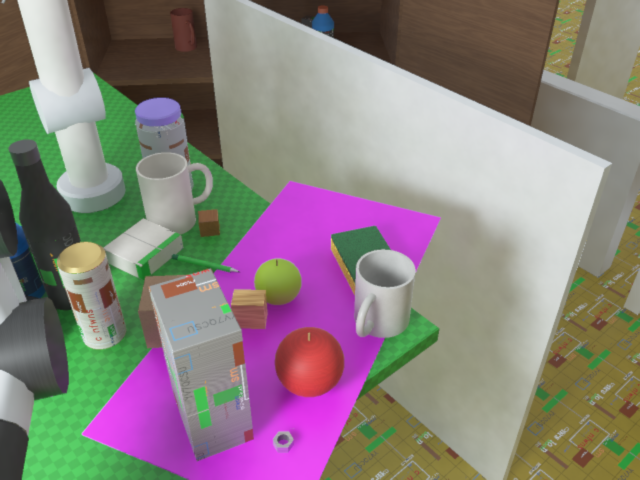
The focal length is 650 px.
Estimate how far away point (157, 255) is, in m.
0.901
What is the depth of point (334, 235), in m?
0.924
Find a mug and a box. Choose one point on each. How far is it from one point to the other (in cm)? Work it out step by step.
Mug: pixel (170, 192), depth ~ 92.3 cm
Box: pixel (143, 248), depth ~ 90.7 cm
Gap in the image plane ~ 8.7 cm
Depth gap = 92.3 - 90.7 = 1.6 cm
Total distance = sqrt(gap in the image plane**2 + depth gap**2) = sqrt(8.7**2 + 1.6**2) = 8.8 cm
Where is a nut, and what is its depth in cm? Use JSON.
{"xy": [283, 437], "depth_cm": 69.5}
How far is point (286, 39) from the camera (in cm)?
135.6
